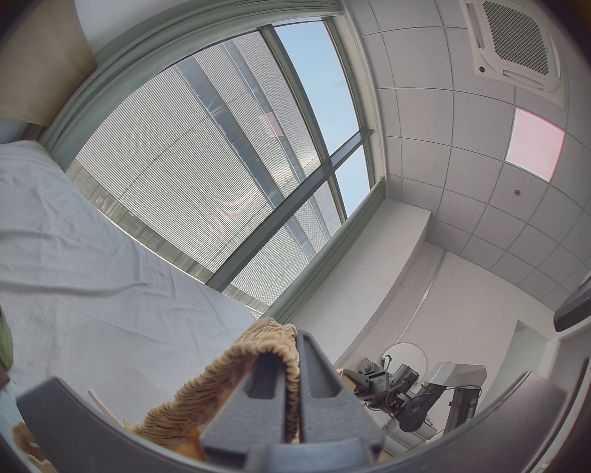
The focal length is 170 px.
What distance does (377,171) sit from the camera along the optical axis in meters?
2.436

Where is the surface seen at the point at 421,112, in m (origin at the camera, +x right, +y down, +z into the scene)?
(1.363, -1.338, 1.361)

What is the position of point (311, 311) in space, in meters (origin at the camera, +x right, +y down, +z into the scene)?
(0.210, 0.938, 2.027)

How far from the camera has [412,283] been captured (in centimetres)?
240.5

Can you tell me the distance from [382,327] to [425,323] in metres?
0.669

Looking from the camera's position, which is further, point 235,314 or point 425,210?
point 425,210

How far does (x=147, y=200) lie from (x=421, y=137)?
2.671 m

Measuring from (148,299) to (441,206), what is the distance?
3.130m

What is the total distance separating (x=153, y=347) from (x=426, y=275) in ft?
10.791

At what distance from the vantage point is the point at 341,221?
2323 millimetres

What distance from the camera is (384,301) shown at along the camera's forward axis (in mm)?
1943

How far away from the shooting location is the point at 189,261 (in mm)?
1183

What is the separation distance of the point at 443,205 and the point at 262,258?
2520 millimetres

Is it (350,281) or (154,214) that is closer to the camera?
(154,214)

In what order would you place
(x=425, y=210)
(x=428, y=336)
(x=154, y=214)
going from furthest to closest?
1. (x=425, y=210)
2. (x=428, y=336)
3. (x=154, y=214)

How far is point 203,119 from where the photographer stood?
905 mm

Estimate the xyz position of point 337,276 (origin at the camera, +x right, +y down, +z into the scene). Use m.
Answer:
(0.558, 0.526, 2.213)

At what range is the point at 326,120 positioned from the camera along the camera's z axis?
5.352ft

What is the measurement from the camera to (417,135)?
1.600 meters

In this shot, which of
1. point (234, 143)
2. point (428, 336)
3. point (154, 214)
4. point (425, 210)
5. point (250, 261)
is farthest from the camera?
point (425, 210)

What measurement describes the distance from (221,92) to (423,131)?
2.056 m

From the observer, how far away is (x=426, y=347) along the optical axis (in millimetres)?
1793

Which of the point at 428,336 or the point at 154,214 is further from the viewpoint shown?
the point at 428,336
